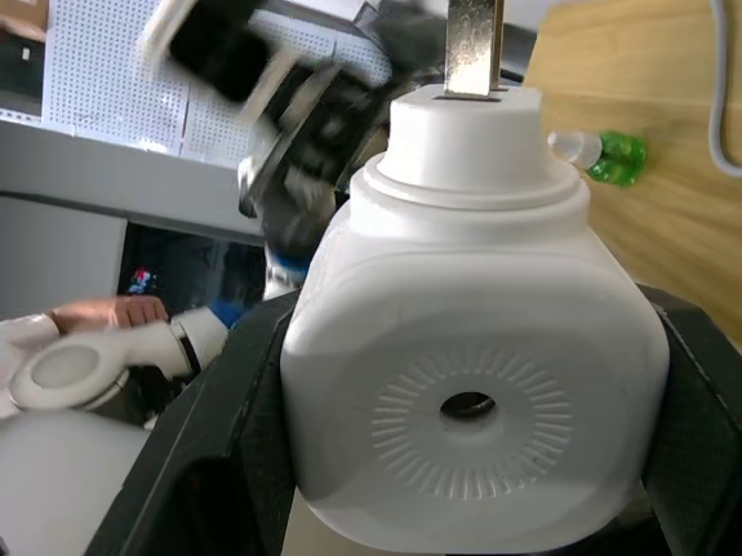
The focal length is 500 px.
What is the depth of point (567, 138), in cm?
41.8
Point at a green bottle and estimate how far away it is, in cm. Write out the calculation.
Location: (612, 156)
Endpoints: (591, 177), (600, 133)
Apparent size = sqrt((600 - 591)^2 + (177 - 133)^2) = 45 px
Physical size: about 3.8 cm
Depth = focal length * physical size / apparent size = 500 * 3.8 / 45 = 42.2 cm
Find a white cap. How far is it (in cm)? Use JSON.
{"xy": [577, 148], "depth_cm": 41.8}
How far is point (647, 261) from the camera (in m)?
0.394
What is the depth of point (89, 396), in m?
0.314
